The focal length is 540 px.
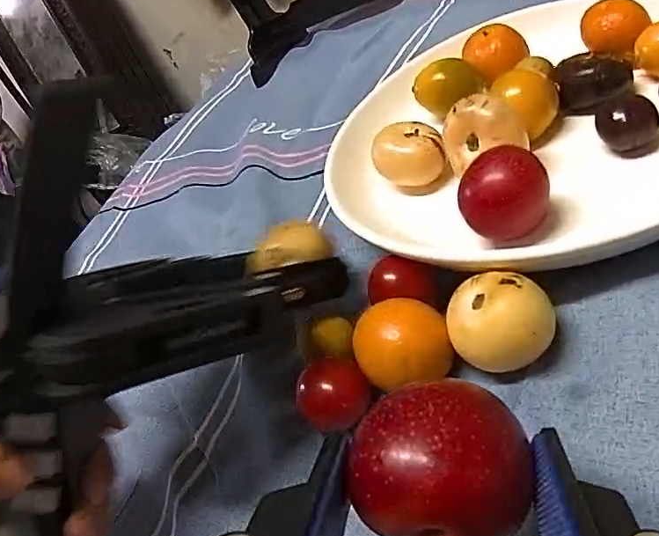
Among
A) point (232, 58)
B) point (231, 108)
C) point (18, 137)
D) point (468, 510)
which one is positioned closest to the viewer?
point (468, 510)

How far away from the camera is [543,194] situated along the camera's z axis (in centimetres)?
20.5

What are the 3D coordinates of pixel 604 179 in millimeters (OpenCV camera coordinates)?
(125, -43, 225)

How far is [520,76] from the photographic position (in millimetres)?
260

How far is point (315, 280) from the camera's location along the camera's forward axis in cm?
22.7

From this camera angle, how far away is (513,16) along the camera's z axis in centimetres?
34.1

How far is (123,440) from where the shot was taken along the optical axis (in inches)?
11.63

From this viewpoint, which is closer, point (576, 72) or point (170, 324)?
point (170, 324)

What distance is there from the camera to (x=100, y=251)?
533mm

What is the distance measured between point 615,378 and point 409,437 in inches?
3.78

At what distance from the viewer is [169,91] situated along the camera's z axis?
177.7cm

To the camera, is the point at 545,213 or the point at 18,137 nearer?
the point at 545,213

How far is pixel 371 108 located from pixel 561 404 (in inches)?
9.38

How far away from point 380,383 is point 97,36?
1726 millimetres

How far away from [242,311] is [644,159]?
7.49 inches

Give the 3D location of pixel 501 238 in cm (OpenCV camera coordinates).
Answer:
(7.0, -1.3, 21.5)

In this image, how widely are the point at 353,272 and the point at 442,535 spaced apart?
0.194 metres

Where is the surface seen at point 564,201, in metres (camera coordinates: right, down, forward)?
(0.105, -0.031, 0.228)

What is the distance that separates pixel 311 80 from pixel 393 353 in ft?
1.312

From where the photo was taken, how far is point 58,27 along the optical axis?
1488mm

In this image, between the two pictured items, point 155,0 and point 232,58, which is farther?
point 155,0

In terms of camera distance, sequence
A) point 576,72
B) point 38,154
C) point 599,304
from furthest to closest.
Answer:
point 576,72, point 599,304, point 38,154

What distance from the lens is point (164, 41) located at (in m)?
1.663
